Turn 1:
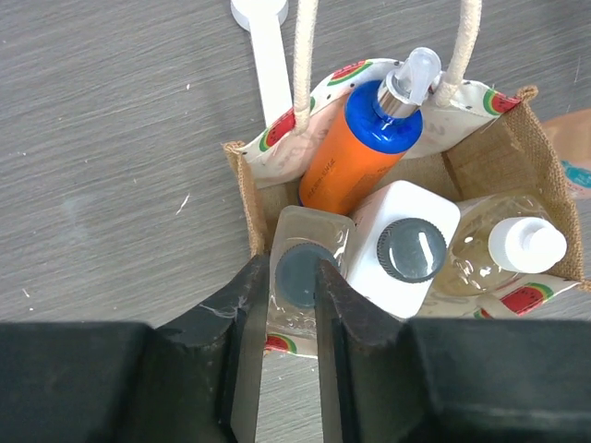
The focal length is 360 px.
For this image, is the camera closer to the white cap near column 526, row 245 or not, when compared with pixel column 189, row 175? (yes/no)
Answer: Yes
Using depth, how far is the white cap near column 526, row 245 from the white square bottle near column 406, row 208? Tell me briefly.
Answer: About 6.4 cm, straight-line.
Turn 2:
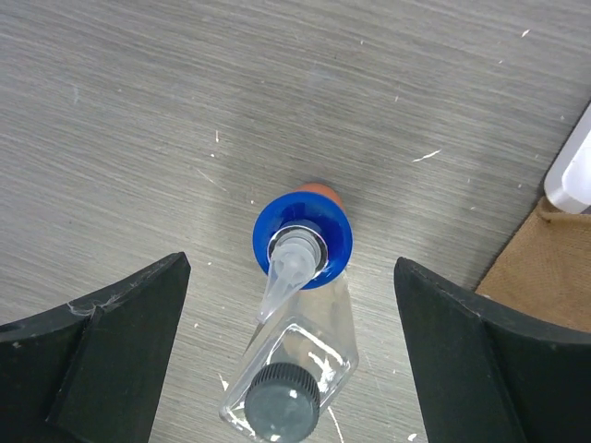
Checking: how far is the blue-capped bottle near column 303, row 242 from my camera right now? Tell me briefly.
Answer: 16.0 cm, roughly.
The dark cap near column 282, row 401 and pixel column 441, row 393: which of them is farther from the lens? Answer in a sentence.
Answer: That would be the dark cap near column 282, row 401.
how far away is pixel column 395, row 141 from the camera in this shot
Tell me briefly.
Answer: Maybe 31.3 cm.
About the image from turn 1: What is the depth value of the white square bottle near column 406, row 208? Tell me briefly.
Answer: Close to 20.9 cm.
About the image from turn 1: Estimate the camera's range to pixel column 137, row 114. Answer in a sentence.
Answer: That's 37.5 cm.
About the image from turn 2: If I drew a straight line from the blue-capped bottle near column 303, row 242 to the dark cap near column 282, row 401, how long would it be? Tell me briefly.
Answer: roughly 7.3 cm
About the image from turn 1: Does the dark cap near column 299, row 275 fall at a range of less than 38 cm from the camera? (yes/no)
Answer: Yes
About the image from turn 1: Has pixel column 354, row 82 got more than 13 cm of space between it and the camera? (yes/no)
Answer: Yes
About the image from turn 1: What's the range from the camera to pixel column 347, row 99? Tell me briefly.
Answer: Roughly 24.4 cm from the viewpoint.
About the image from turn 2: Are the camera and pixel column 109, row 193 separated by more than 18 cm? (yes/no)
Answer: Yes
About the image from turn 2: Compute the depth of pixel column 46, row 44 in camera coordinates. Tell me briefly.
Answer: About 33.2 cm.
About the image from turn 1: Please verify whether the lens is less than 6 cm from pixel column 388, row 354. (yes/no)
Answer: Yes
